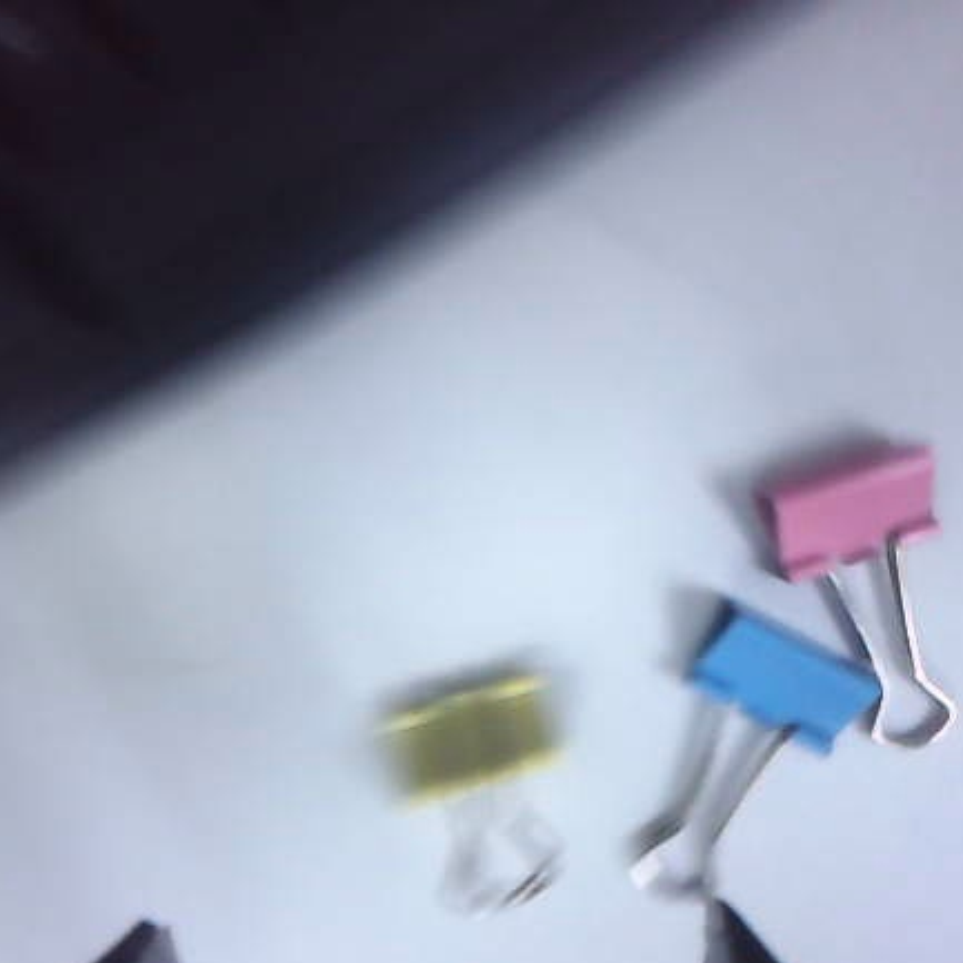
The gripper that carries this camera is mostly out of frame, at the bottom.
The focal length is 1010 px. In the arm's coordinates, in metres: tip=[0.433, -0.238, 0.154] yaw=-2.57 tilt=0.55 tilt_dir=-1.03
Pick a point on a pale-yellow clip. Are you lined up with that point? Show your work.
Pale-yellow clip: at (468, 737)
Where the gripper would land: (467, 792)
Error right in the image: about 0.000 m
Error up in the image: about 0.009 m
Image right, in the arm's axes = (cos(yaw), sin(yaw)) = (cos(-2.57), sin(-2.57)) = (-0.841, -0.541)
Image up, in the arm's axes = (-sin(yaw), cos(yaw)) = (0.541, -0.841)
Move = error right * image right + error up * image up = 0.000 * (-0.841, -0.541) + 0.009 * (0.541, -0.841) = (0.005, -0.008) m
Target = tip + move = (0.433, -0.238) + (0.005, -0.008) = (0.438, -0.246) m
Distance to move = sqrt(0.005^2 + (-0.008)^2) = 0.009 m
Lined up (within 0.02 m)? 0.009 < 0.02, so yes
